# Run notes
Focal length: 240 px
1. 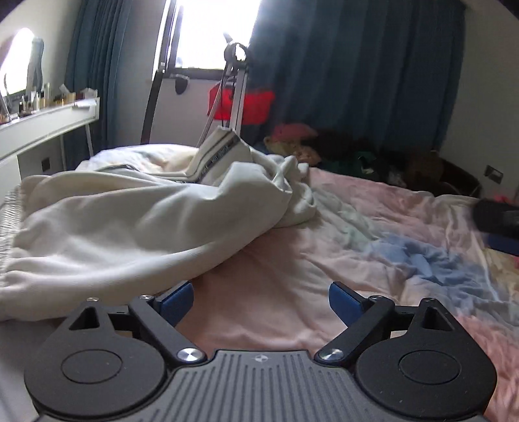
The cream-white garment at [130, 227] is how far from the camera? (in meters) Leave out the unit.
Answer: 0.305
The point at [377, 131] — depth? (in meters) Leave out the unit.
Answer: 1.659
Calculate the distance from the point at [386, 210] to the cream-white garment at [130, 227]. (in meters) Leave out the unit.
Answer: 0.566
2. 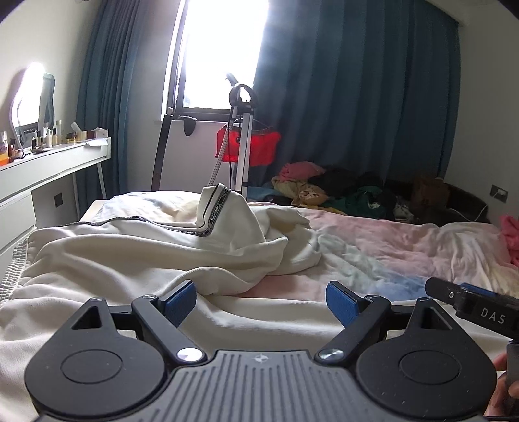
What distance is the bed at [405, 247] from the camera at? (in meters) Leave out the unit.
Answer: 0.608
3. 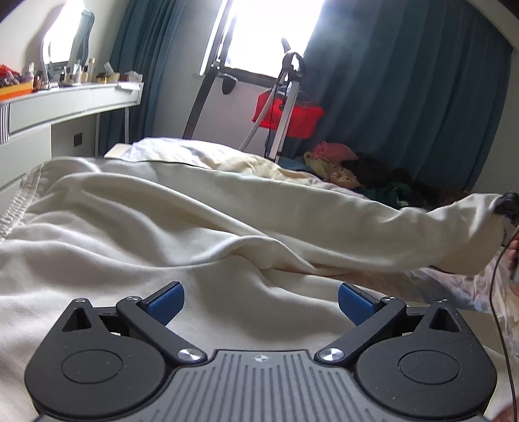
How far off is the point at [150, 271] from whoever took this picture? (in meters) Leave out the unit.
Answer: 0.230
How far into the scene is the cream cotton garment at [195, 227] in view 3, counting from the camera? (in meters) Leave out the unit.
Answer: 0.308
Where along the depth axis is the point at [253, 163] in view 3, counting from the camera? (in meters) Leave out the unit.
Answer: 0.609
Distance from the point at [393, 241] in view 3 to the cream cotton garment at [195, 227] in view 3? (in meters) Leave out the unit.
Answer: 0.274
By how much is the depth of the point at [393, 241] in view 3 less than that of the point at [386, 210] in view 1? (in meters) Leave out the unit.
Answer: 0.257
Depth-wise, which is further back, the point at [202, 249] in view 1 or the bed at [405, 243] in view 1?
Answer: bed at [405, 243] in view 1
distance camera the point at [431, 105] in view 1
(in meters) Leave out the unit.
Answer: 1.492
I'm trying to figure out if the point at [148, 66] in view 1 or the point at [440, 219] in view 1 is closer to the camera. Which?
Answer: point at [440, 219] in view 1
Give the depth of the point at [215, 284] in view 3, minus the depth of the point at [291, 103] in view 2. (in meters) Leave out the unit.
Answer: -1.388
